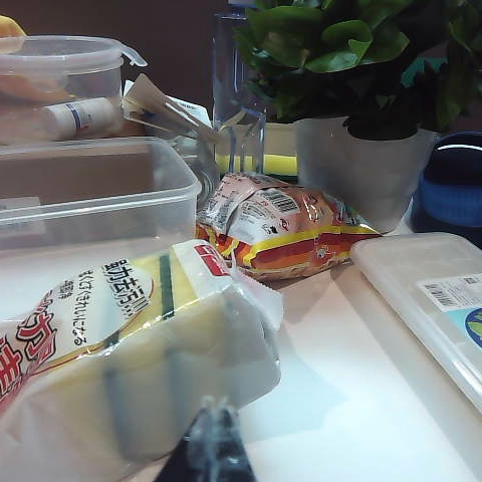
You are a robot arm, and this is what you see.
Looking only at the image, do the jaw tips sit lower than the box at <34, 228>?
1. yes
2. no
1.

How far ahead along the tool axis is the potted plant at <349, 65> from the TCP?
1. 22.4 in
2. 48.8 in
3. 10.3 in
3.

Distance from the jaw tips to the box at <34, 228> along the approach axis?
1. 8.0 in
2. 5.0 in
1.

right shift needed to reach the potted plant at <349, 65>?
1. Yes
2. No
1.

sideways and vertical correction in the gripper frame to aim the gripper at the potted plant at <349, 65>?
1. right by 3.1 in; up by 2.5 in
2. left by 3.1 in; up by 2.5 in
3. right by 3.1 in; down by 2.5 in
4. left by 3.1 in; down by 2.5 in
1.

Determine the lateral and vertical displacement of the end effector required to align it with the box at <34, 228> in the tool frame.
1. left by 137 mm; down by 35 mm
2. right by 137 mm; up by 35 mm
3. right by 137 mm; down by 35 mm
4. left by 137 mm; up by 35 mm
1.

